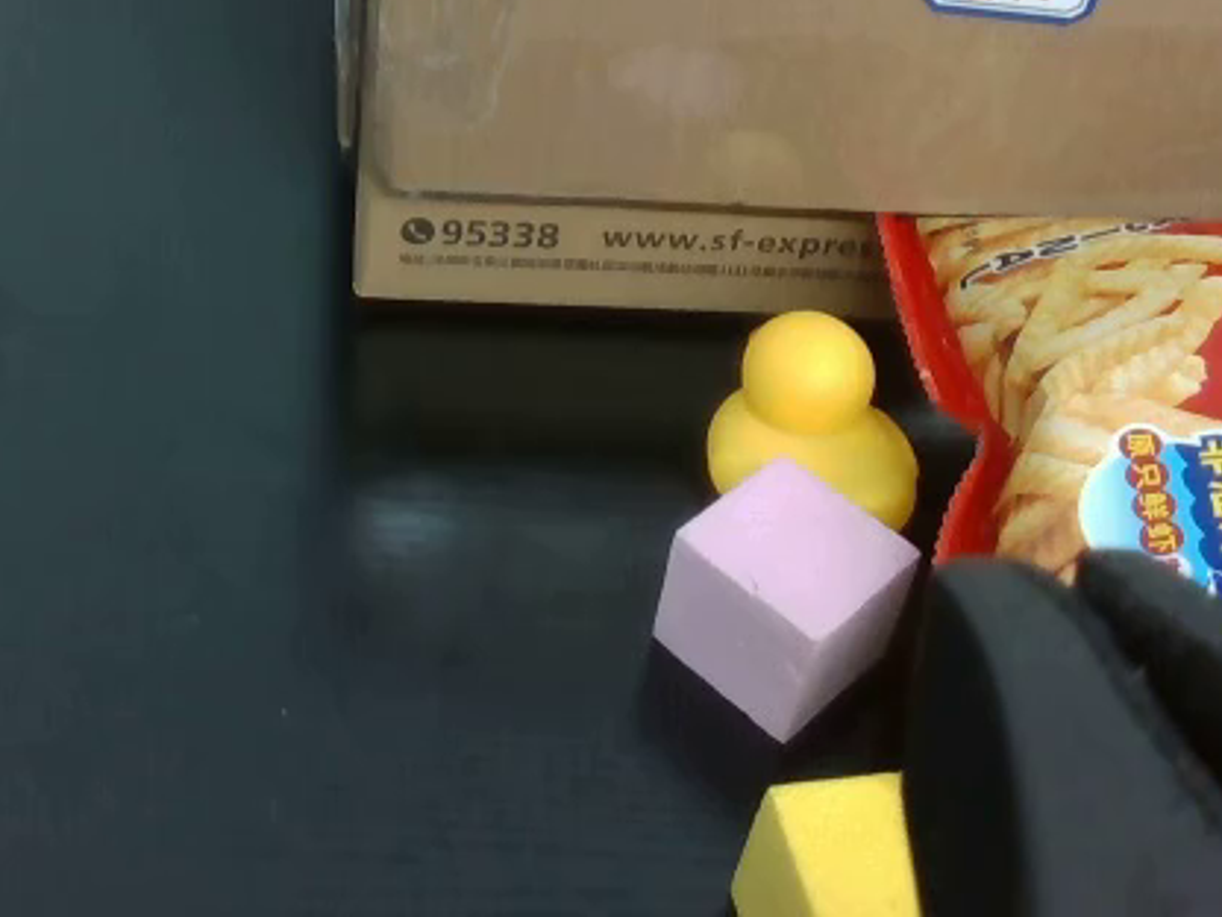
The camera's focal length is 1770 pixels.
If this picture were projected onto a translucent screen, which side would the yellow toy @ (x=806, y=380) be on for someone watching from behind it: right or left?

left

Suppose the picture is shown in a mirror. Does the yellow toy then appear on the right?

no

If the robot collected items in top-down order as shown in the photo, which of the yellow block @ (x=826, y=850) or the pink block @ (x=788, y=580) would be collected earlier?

the pink block

